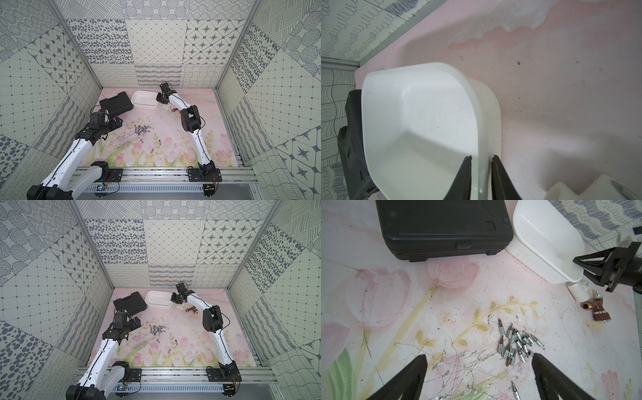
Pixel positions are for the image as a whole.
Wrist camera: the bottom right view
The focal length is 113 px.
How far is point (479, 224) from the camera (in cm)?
20.7
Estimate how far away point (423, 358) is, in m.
0.092
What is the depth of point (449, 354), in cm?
21.2
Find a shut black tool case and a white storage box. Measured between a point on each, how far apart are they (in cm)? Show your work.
Shut black tool case: at (442, 226), depth ≈ 18.0 cm
White storage box: at (529, 251), depth ≈ 26.5 cm
Offset in the image plane ≈ 17.6 cm
Depth offset = 26.5 - 18.0 = 8.5 cm
Straight-line distance = √(offset in the image plane² + depth offset²) = √(17.6² + 8.5²) = 19.5 cm
